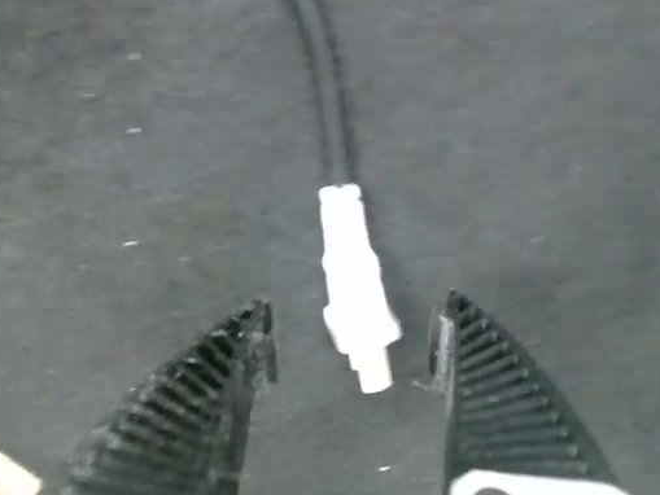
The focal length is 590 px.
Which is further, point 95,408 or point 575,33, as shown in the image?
point 95,408

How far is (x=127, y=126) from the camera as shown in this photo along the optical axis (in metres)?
0.138

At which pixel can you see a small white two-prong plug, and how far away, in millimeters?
(354, 277), 154 millimeters

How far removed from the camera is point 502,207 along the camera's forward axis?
15.0 cm

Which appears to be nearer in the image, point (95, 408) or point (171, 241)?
point (171, 241)

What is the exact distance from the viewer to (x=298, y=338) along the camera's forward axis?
0.546 ft

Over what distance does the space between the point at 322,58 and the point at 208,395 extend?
0.077 meters

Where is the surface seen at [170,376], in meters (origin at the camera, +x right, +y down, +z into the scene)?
(-0.028, 0.023, 0.104)

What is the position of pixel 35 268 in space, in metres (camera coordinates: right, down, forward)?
(-0.077, 0.006, 0.154)

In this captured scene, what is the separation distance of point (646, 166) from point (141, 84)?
0.403 ft

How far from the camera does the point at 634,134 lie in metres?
0.143

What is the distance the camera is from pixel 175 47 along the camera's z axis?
131 mm

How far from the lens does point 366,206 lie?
149 mm

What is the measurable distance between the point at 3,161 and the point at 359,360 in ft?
0.341

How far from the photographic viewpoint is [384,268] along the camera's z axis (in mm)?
157

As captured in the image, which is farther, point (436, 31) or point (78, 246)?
point (78, 246)

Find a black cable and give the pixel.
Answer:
(314, 51)

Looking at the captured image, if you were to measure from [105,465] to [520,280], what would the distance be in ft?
0.375

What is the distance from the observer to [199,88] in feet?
0.442
